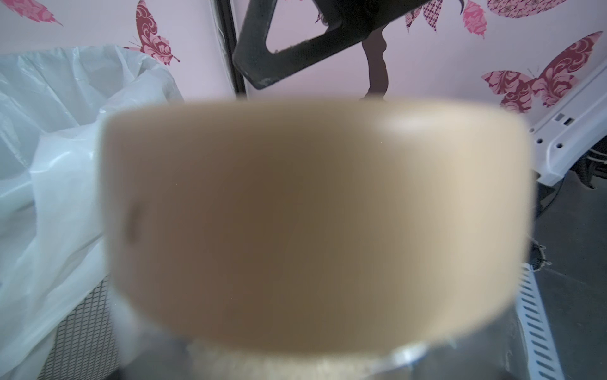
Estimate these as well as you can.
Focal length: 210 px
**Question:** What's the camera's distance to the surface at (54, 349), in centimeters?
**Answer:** 13.6 cm.

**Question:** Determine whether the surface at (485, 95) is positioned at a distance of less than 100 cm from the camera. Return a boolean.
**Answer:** True

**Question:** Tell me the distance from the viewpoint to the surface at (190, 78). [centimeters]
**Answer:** 67.2 cm.

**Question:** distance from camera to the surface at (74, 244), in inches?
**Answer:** 3.9 in.

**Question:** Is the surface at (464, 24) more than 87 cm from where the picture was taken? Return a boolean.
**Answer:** False

